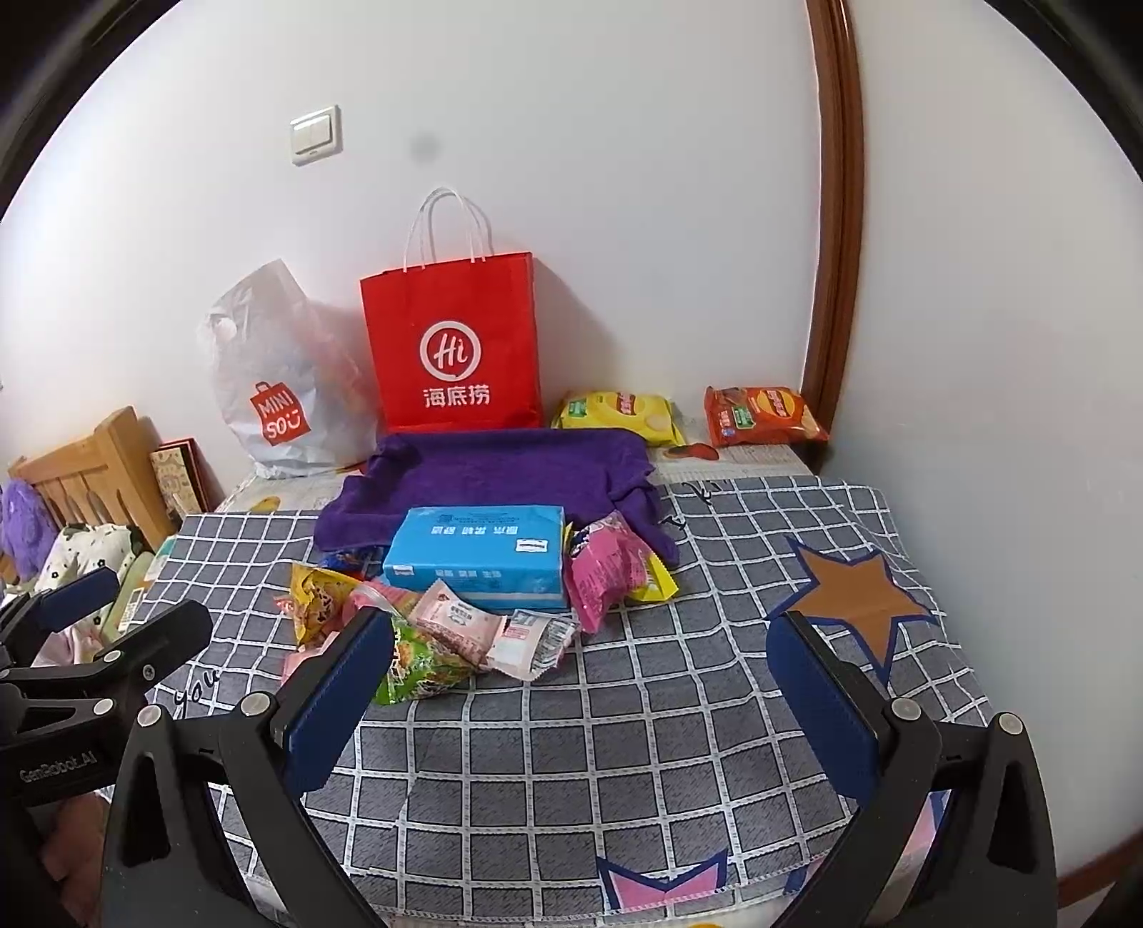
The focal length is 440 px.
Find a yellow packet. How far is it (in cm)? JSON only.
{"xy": [644, 414], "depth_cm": 63.4}
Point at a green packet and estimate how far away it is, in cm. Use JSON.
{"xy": [422, 668], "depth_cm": 26.5}
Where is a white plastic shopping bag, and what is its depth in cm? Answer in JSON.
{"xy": [295, 394], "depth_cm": 50.8}
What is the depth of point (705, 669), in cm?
31.4
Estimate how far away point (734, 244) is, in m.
0.565
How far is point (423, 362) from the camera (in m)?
0.551
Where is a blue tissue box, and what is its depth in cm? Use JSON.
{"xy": [498, 555], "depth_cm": 35.2}
